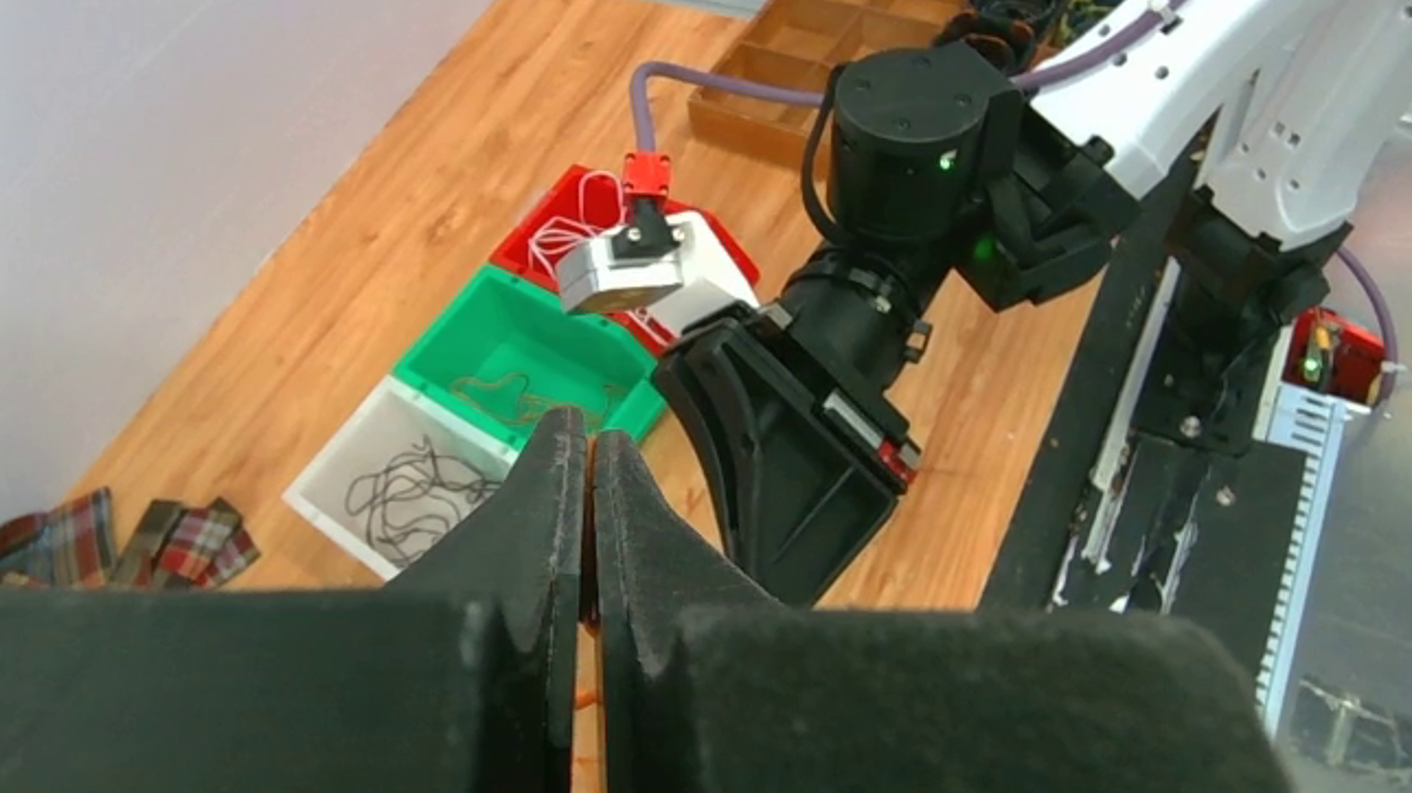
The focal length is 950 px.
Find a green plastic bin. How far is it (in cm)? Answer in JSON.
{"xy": [509, 358], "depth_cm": 80.0}
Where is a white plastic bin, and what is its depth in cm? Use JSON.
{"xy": [373, 493], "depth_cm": 72.5}
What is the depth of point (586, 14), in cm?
105.1
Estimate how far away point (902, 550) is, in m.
0.644
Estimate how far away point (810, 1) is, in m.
0.920
